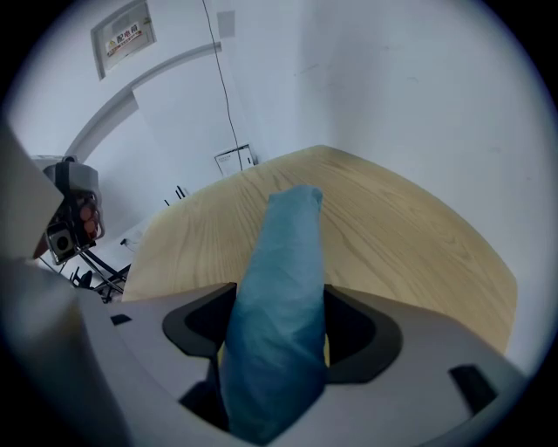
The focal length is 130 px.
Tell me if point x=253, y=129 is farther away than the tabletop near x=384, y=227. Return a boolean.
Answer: True
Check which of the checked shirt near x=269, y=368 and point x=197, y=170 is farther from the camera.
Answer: No checked shirt in this image
